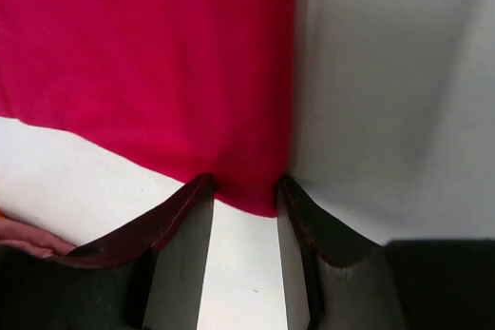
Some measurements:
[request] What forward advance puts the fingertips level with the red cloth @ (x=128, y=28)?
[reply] Approximately 3.4 cm.
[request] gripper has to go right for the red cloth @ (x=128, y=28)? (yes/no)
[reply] no
